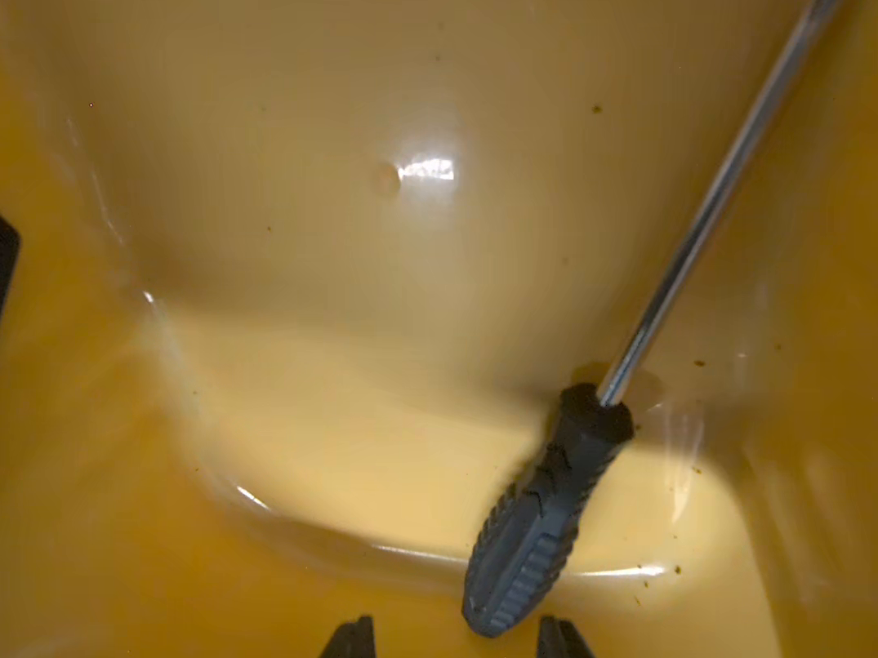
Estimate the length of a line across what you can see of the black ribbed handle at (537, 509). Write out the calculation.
Real size ≈ 1.9 cm
Edge pixels: (506, 493), (578, 532)
Apparent size = √((578 - 506)² + (532 - 493)²) = 82 px
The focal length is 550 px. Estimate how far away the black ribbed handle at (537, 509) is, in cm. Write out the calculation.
Distance = focal length · real size / apparent size = 550 · 1.9 / 82 = 12.7 cm
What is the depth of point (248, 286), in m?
0.128
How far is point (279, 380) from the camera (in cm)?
14.3
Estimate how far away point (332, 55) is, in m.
0.097
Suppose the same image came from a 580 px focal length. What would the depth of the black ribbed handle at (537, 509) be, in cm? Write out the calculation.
Distance = focal length · real size / apparent size = 580 · 1.9 / 82 = 13.4 cm
